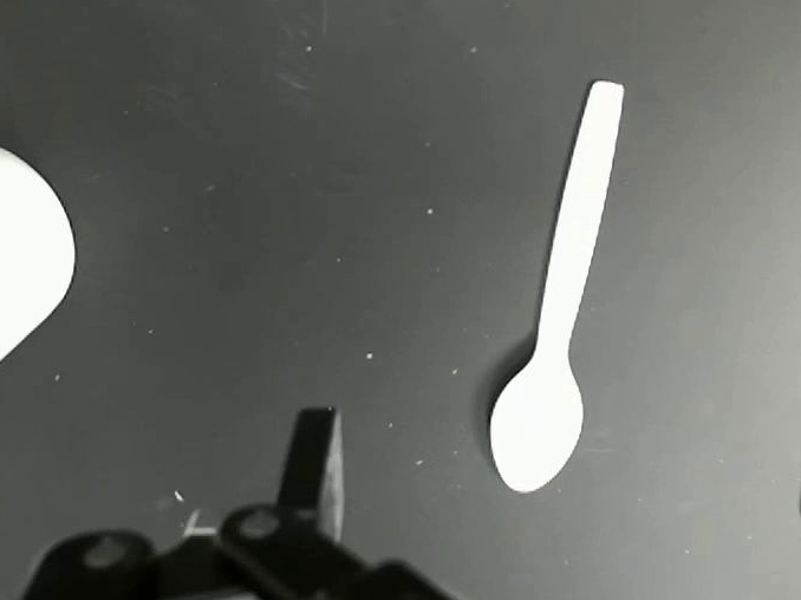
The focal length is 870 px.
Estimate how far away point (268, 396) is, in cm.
31.4
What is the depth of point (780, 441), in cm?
30.9
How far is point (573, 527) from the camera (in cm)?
32.6
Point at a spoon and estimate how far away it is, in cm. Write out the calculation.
Pixel: (539, 404)
Opposite edges: (522, 491), (604, 82)
Size in the image = √((604 − 522)² + (491 − 82)²) = 417 px
Real size ≈ 14.6 cm
Distance from the camera = focal length × real size ÷ size in the image = 870 × 14.6 ÷ 417 = 30.5 cm
